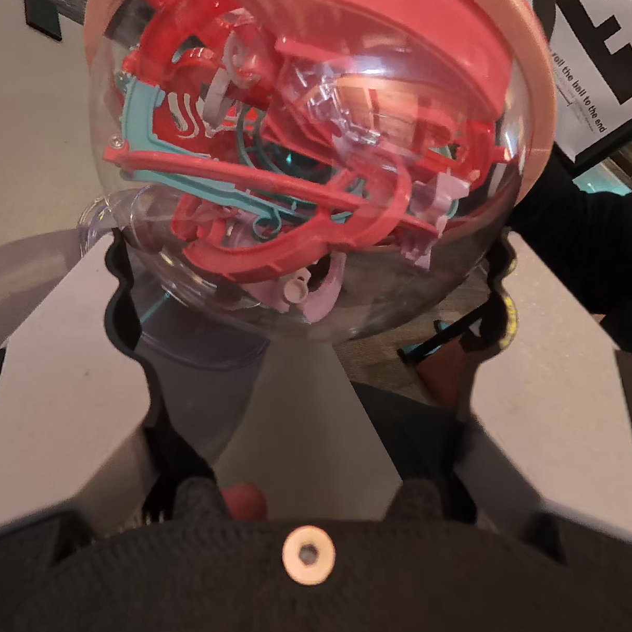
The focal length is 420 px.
The depth of point (401, 141) is 4.0 inches.
The depth of point (322, 176) is 4.3 inches.
From the viewpoint of this photo, point (327, 4) is 3.5 inches away.
From the lens, point (297, 586) is about 2.0 inches away.
